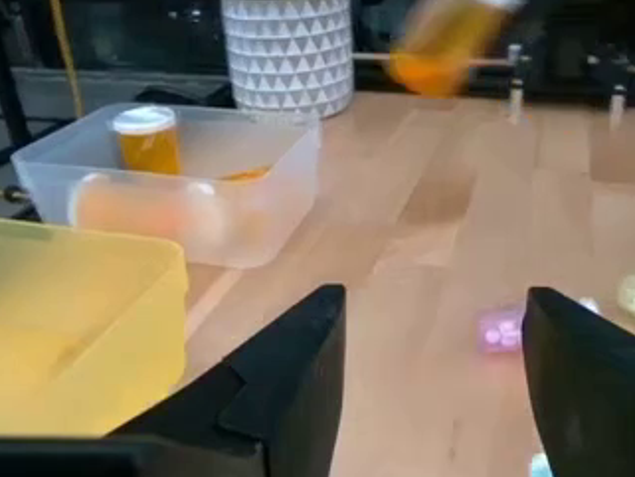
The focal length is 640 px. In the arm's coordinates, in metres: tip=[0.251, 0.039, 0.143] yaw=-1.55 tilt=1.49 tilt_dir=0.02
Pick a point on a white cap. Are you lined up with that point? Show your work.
White cap: pixel (151, 119)
Spot straight below the gripper: below the image
Error right in the image ~ -0.189 m
Error up in the image ~ 0.383 m
Image right, in the arm's axes = (cos(yaw), sin(yaw)) = (cos(-1.55), sin(-1.55)) = (0.021, -1.000)
Image up, in the arm's axes = (-sin(yaw), cos(yaw)) = (1.000, 0.021)
Move = error right * image right + error up * image up = -0.189 * (0.021, -1.000) + 0.383 * (1.000, 0.021) = (0.379, 0.197) m
Target = tip + move = (0.251, 0.039) + (0.379, 0.197) = (0.630, 0.236) m
Distance to move = sqrt(0.379**2 + 0.197**2) = 0.427 m
Lined up (within 0.02 m)? 0.427 >= 0.02, so no
